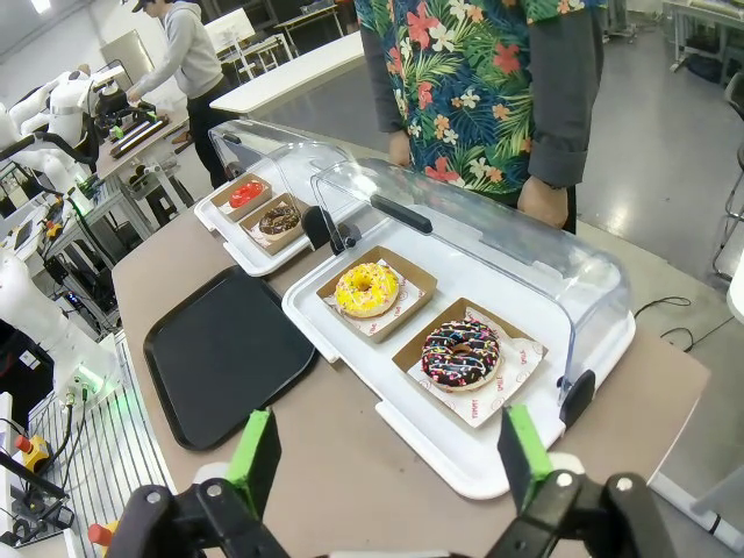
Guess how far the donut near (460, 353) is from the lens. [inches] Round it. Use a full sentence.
The estimated depth of the donut near (460, 353) from the camera is 19in.

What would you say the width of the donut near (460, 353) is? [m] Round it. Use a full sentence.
A gripper closing on the donut near (460, 353) needs an opening of about 0.09m.

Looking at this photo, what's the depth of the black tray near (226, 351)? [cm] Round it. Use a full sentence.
The black tray near (226, 351) has a depth from the camera of 65cm.

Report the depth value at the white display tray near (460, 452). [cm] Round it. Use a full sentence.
The white display tray near (460, 452) sits 43cm from the camera.

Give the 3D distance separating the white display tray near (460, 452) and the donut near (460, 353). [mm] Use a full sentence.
Measured point to point, the white display tray near (460, 452) and the donut near (460, 353) are 113mm apart.

